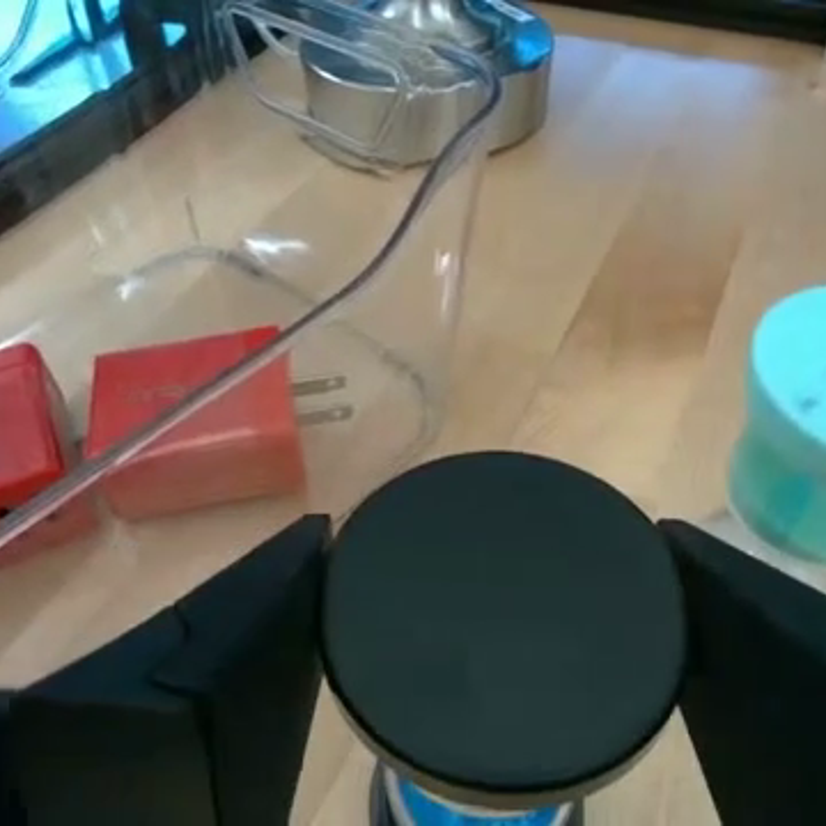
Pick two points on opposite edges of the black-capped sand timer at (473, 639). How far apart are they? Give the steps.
Real size: about 4.3 cm
Edges: (322, 639), (684, 639)
Size in pixels = 684 - 322 = 362 px
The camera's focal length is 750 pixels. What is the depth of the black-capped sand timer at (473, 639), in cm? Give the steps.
Distance from the camera = focal length * real size / size in pixels = 750 * 4.3 / 362 = 8.9 cm
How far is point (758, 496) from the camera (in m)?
0.135
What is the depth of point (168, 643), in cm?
6.7
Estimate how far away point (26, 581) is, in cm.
20.5
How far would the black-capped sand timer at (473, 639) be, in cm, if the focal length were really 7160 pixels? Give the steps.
Distance from the camera = focal length * real size / size in pixels = 7160 * 4.3 / 362 = 85.0 cm
